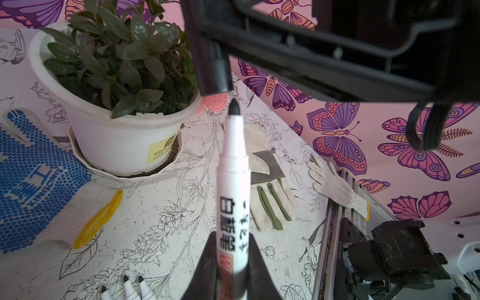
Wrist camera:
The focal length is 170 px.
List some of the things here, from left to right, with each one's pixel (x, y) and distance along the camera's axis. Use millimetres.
green leafy plant: [126, 64], 145 mm
white plant pot: [127, 145], 196 mm
beige green work glove: [273, 203], 355 mm
beige green work glove: [329, 183], 507 mm

